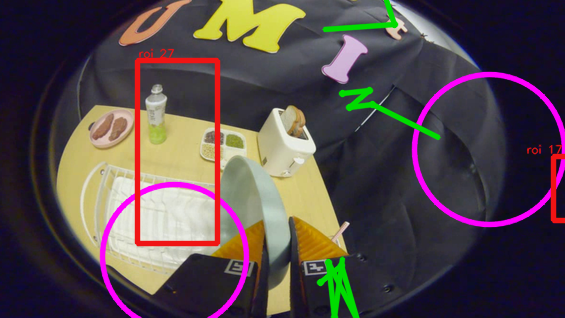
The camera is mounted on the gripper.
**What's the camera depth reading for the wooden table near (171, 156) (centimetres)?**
40.2

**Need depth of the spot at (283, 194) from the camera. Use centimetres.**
51.7

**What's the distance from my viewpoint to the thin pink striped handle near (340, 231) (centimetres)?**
32.8

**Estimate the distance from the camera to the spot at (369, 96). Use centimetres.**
72.4

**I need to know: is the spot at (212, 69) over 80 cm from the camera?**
no

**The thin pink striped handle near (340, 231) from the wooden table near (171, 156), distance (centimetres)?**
55.7

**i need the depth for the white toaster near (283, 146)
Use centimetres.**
45.2

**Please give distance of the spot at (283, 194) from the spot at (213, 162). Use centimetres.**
26.7

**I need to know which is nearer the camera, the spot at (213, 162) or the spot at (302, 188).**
spot at (213, 162)

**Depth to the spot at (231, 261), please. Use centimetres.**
6.2

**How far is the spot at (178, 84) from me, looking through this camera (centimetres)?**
45.4

